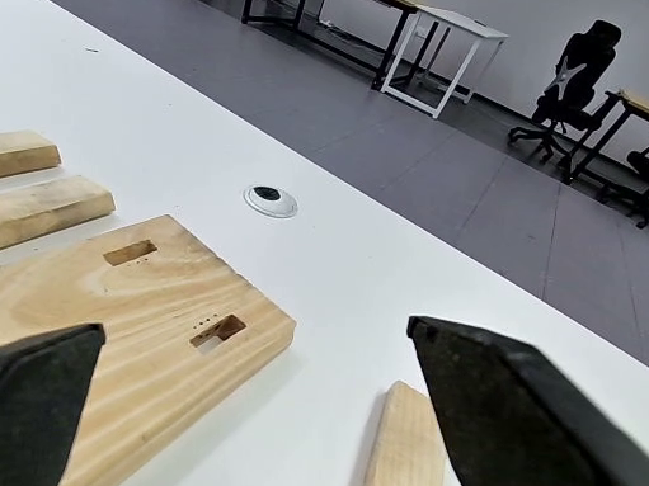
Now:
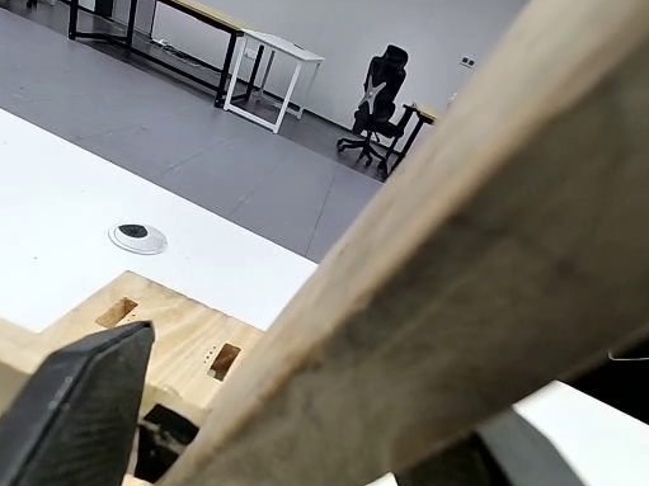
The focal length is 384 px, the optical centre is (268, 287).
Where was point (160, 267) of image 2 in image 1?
[283, 230]
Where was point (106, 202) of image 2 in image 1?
[246, 164]
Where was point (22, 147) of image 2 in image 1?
[183, 108]
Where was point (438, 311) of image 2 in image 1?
moved
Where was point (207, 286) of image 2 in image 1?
[331, 258]
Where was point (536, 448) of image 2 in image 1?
on the gripper
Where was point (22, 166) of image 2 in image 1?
[180, 125]
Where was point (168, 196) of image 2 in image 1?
[306, 163]
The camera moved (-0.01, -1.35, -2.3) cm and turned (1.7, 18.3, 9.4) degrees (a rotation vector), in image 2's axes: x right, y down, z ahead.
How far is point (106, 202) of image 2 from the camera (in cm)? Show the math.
Same point in image 1: (246, 164)
Lens distortion: small
Corrected for the turn = (246, 164) rotated by (-1.7, -18.3, -9.4) degrees = (96, 183)
Shift in y = 183 − 202 = -19 px
Pixels from centre = 183 − 287 = -104 px
Depth = (focal length × move down − pixels from centre × move ahead) ÷ shift = (384 × (-1.35) − (-104) × (-2.3)) ÷ (-19) = (-518.4 − 239.2) ÷ (-19) = -757.6 ÷ (-19) = 39.9 cm
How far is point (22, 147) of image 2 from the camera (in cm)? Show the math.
Same point in image 1: (183, 108)
Lens distortion: small
Corrected for the turn = (183, 108) rotated by (-1.7, -18.3, -9.4) degrees = (9, 126)
Shift in y = 126 − 147 = -21 px
Pixels from centre = 126 − 287 = -161 px
Depth = (focal length × move down − pixels from centre × move ahead) ÷ shift = (384 × (-1.35) − (-161) × (-2.3)) ÷ (-21) = (-518.4 − 370.3) ÷ (-21) = -888.7 ÷ (-21) = 42.3 cm
